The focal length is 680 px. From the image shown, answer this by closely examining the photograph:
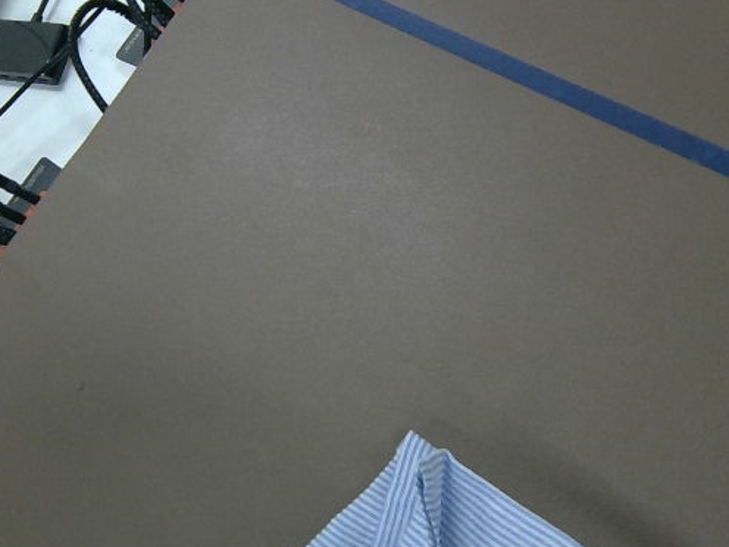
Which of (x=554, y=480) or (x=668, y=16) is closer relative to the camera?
(x=554, y=480)

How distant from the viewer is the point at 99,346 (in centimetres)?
30.7

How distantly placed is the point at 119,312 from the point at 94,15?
0.222 meters

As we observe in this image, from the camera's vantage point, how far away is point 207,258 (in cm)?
30.4

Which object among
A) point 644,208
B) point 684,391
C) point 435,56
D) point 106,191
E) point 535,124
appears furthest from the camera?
point 106,191

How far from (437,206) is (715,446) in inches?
5.32

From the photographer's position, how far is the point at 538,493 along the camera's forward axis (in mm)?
241

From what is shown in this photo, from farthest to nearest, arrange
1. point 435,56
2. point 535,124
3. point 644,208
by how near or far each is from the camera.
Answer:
1. point 435,56
2. point 535,124
3. point 644,208

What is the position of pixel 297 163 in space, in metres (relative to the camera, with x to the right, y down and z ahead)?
(-0.030, -0.049, 0.305)

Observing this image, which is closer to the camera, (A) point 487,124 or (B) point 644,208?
(B) point 644,208

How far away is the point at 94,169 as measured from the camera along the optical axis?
33.5 centimetres

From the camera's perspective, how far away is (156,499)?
0.280 metres

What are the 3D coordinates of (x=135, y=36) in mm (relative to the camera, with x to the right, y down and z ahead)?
(-155, -161, 465)

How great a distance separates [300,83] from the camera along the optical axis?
316mm

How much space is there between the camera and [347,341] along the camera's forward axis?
0.275 m

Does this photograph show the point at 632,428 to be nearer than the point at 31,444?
Yes

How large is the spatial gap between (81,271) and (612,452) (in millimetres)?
242

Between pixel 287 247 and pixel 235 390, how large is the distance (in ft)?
0.208

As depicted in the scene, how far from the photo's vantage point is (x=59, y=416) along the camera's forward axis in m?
0.303

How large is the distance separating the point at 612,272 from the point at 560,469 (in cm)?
7.5

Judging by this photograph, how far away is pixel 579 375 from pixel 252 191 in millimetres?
161

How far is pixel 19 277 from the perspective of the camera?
32.9cm

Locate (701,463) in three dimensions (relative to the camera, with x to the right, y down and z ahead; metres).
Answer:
(0.115, 0.065, 0.228)
